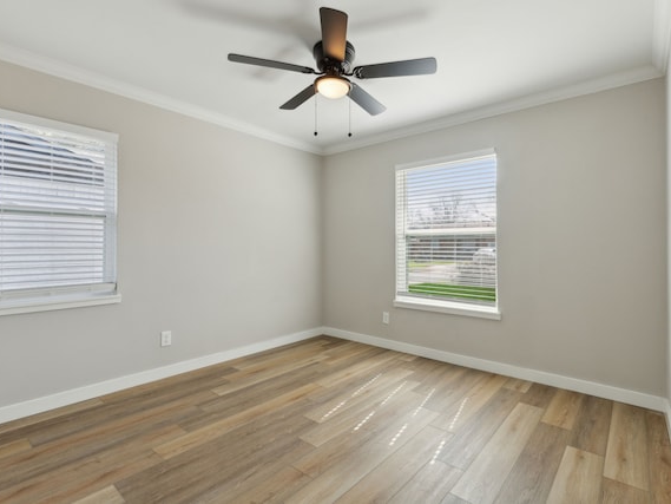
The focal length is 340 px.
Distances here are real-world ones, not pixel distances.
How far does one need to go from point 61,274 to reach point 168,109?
1675mm

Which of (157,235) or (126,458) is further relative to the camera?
(157,235)

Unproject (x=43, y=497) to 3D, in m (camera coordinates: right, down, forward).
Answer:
(-1.41, 1.19, 1.72)

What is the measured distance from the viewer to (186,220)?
338 centimetres

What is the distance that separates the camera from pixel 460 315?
3.44 m

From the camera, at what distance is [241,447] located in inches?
82.5

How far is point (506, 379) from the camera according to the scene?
3039mm

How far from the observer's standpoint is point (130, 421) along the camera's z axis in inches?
96.1

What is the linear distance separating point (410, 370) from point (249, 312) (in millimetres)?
1874

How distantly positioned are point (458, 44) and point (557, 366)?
2.68m

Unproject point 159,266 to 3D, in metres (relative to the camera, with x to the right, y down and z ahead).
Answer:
(-1.60, 0.13, 3.20)

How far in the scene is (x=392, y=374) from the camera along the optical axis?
3224mm

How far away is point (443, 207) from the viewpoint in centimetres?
364

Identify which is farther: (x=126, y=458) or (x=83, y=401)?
(x=83, y=401)

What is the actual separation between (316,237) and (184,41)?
9.03 feet

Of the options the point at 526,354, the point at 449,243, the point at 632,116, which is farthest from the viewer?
the point at 449,243

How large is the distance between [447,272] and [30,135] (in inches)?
147

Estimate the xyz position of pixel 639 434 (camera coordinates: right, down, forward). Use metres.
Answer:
(1.95, 1.17, 2.10)

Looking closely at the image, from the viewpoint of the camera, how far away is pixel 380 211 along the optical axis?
163 inches

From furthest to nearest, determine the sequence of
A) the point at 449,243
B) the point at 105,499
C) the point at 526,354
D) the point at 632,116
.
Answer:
the point at 449,243 > the point at 526,354 > the point at 632,116 > the point at 105,499

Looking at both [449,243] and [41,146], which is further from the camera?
[449,243]

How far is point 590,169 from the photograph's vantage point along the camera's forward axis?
8.79ft

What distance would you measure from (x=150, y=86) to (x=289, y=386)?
9.29ft
